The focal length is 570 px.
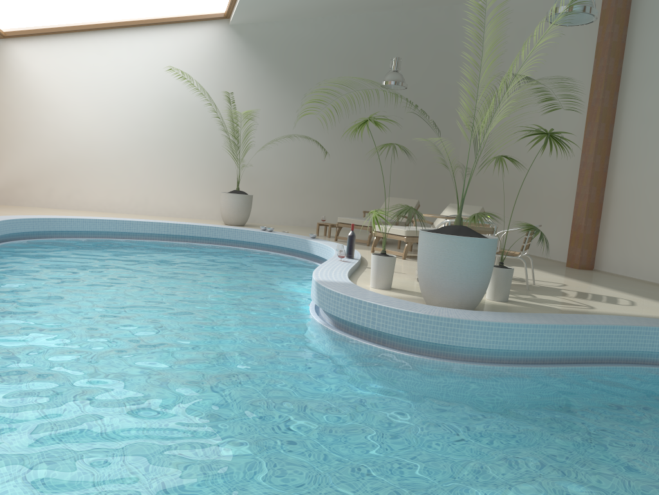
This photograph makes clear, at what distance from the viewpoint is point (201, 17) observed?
11.8 meters

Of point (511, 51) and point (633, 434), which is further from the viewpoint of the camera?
point (511, 51)

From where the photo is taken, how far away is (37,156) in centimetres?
1138

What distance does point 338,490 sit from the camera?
2.27 meters

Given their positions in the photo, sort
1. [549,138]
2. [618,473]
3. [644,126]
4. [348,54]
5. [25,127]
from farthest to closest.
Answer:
[348,54] → [25,127] → [644,126] → [549,138] → [618,473]

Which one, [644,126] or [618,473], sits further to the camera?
[644,126]

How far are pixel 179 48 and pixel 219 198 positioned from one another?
3210 millimetres

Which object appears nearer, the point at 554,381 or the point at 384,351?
the point at 554,381

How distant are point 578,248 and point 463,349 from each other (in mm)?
5872

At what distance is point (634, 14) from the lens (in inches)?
346

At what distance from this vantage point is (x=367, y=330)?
15.1 ft

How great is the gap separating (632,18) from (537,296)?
18.1 feet

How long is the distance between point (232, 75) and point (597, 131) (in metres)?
7.30

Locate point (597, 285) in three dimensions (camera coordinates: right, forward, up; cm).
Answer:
(346, 736, -49)

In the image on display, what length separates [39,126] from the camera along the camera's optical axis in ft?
37.1

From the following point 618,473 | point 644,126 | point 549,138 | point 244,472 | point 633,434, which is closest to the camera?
point 244,472

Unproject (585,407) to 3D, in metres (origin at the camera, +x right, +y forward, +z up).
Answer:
(1.57, 3.49, -0.98)

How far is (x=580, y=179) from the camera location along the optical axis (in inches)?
366

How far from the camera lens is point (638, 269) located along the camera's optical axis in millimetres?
8428

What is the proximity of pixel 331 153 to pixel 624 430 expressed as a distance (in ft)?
34.2

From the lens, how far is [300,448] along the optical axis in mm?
2603

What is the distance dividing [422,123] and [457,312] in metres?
9.84

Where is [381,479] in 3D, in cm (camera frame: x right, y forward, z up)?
(22, 239, -97)
